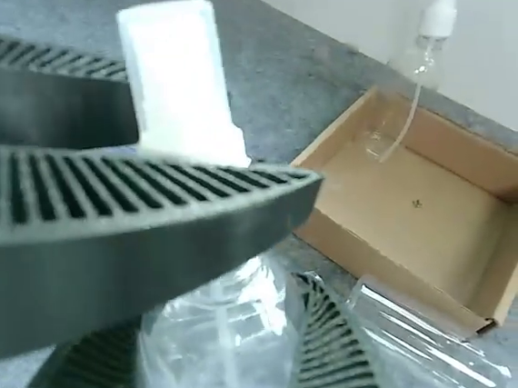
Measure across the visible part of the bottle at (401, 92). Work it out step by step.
True size ≈ 12.6 cm
Endpoints: (366, 147), (455, 8)
Size in the image = √((455 − 366)² + (147 − 8)²) = 165 px
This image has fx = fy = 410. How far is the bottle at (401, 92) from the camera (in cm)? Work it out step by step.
Depth = focal length × true size ÷ size in the image = 410 × 12.6 ÷ 165 = 31.3 cm
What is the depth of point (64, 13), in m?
0.451
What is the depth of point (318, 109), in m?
0.391
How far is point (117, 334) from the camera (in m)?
0.092
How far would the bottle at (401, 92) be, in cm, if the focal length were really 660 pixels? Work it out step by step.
Depth = focal length × true size ÷ size in the image = 660 × 12.6 ÷ 165 = 50.4 cm
